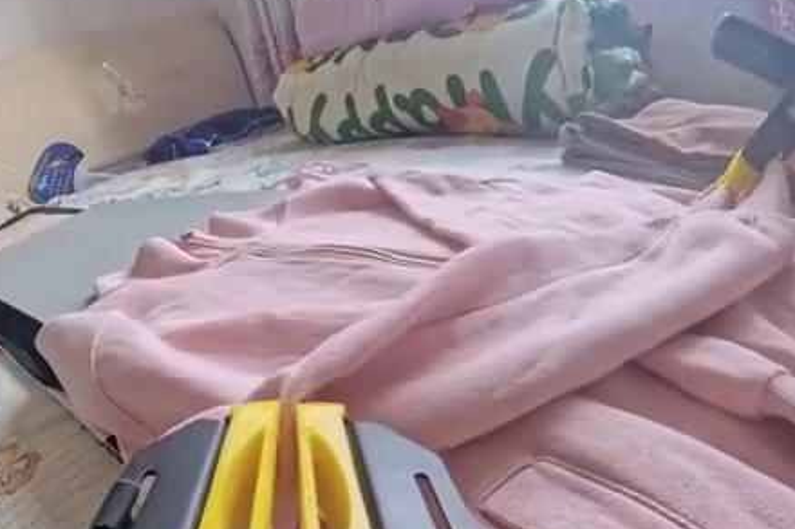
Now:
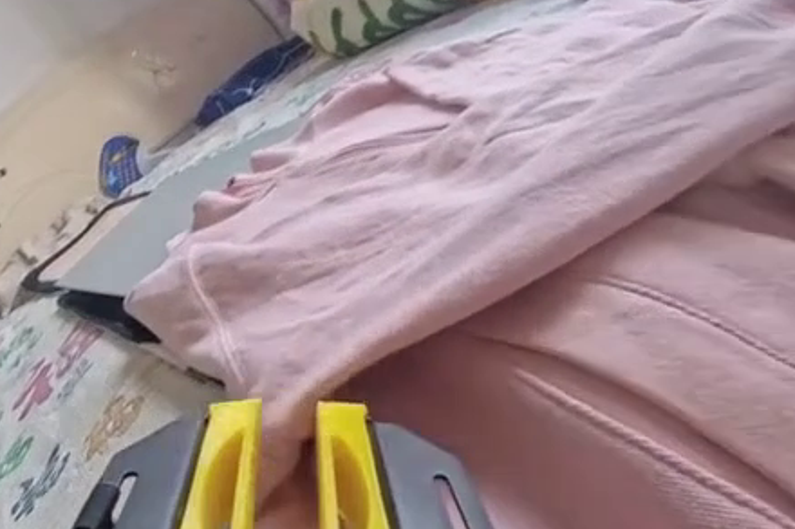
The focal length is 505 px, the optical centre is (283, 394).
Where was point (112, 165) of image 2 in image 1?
[49, 170]
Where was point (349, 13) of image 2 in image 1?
[333, 104]
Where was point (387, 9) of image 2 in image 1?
[371, 113]
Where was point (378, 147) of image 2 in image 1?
[360, 256]
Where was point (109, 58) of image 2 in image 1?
[84, 63]
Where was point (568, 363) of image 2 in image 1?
out of view
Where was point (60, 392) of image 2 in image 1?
out of view
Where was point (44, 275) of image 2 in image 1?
out of view
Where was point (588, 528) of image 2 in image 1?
out of view
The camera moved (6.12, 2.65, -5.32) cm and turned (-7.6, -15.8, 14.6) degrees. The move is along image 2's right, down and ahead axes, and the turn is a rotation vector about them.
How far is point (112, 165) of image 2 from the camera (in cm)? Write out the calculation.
Match in image 1: (49, 170)
Lens distortion: too large to triangulate
Estimated depth ≈ 222.5 cm
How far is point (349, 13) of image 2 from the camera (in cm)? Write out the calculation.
Match in image 1: (333, 104)
Lens distortion: too large to triangulate
Estimated depth ≈ 133.7 cm
